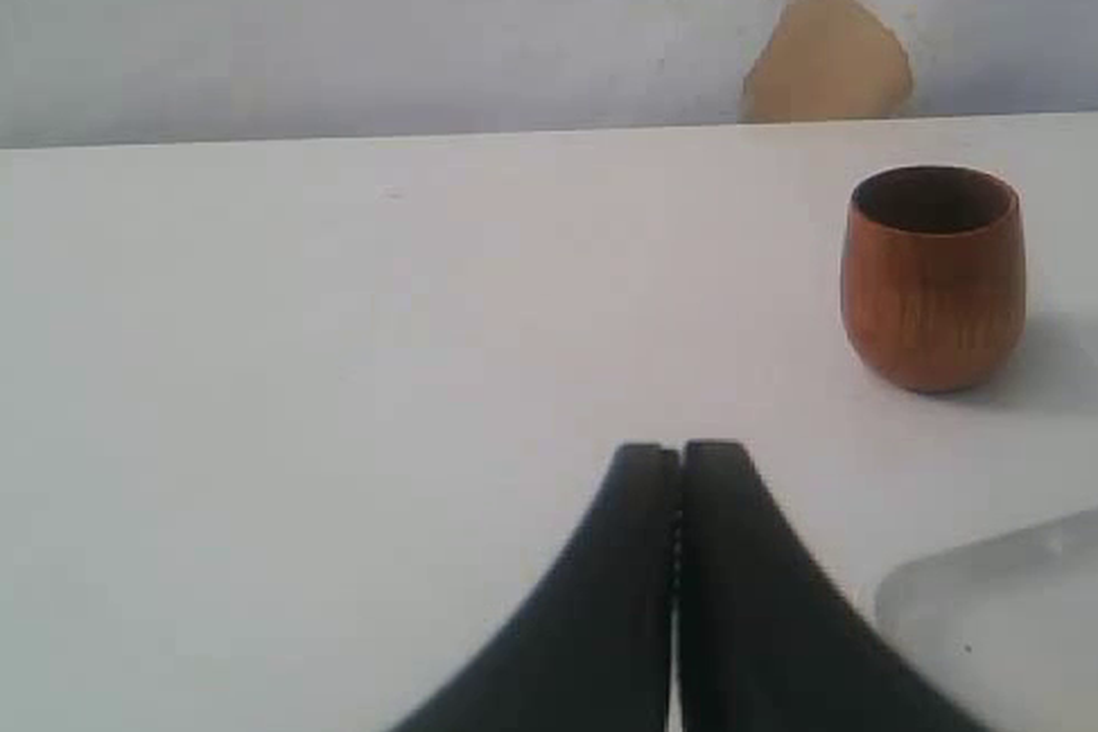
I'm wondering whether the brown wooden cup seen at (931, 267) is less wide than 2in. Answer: No.
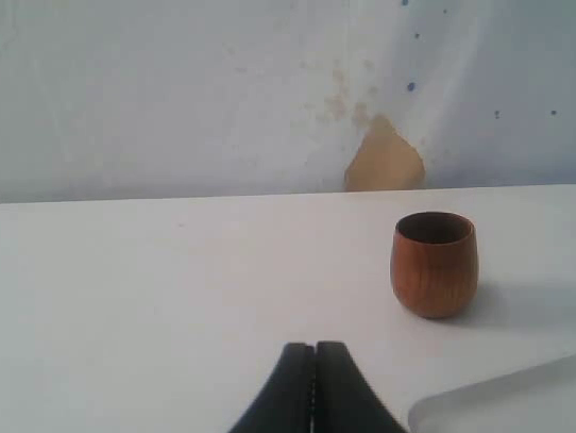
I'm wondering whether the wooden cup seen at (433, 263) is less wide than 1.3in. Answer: No.
